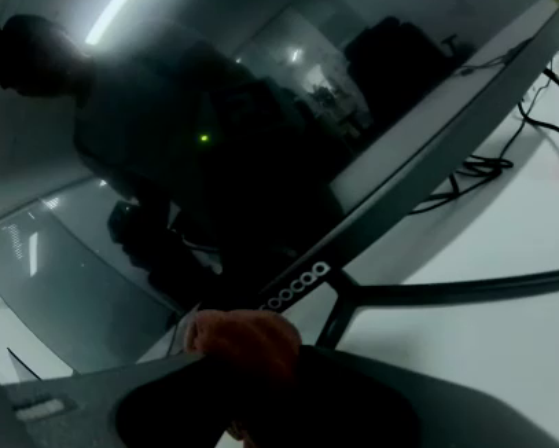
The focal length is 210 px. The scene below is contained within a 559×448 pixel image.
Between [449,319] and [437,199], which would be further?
[437,199]

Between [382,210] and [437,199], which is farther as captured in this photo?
[437,199]

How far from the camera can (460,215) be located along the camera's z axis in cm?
17.1

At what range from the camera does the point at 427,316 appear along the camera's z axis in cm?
12.8

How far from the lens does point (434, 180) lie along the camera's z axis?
0.081 metres

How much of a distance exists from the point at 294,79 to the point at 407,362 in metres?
0.179

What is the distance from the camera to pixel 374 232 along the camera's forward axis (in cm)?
9.0

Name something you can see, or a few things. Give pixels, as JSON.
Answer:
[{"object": "red cloth", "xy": [239, 336]}]

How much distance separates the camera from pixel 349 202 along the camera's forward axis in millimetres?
87

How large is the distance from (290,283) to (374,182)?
6.0cm

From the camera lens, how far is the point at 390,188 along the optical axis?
3.28 inches

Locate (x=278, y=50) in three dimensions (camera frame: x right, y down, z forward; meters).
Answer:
(0.000, -0.066, 0.067)

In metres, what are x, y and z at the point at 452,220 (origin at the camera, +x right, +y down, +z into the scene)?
(0.174, -0.006, 0.176)

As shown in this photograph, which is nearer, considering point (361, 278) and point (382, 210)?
point (382, 210)

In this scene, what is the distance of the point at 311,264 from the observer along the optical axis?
0.094 m

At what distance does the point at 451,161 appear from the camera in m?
0.077

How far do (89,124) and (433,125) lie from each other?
15.3 centimetres

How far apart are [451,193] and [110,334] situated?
1.175 feet
